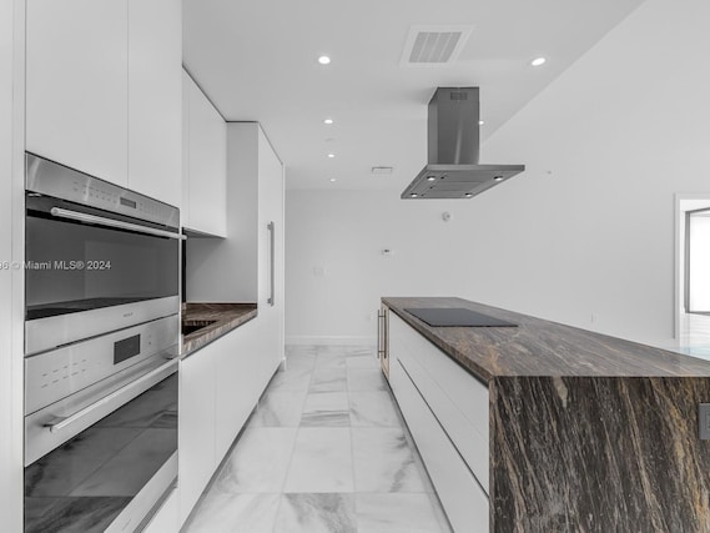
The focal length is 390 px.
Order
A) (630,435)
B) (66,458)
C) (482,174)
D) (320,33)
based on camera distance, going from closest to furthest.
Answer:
(66,458)
(630,435)
(320,33)
(482,174)

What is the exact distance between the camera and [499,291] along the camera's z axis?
6399 mm

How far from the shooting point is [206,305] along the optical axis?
342 centimetres

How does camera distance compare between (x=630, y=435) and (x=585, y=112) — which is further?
(x=585, y=112)

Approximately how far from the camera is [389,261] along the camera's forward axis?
6523mm

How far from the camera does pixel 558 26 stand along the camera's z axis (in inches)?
81.9

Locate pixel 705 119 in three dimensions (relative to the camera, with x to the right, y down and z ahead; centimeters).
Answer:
(373, -156, 418)

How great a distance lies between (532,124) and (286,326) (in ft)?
15.0

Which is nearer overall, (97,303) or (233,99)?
(97,303)

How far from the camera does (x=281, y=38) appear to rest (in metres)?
2.15

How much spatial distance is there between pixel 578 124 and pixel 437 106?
2.14 m

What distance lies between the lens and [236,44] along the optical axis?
7.24 ft

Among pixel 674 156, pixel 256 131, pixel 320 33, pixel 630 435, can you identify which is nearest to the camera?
pixel 630 435

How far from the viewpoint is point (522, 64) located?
2476 millimetres

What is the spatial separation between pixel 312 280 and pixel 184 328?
392 cm

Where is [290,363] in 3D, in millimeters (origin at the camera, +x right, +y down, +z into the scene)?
(-872, 1307, 5201)

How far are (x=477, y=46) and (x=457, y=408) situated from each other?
2005 millimetres

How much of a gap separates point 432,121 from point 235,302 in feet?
7.38

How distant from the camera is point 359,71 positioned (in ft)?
8.31

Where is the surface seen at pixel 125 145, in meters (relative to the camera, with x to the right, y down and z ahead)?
(-0.74, -0.39, 1.23)

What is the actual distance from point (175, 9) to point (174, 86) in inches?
12.4

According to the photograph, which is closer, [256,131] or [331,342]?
[256,131]

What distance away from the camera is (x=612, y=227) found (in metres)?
6.29
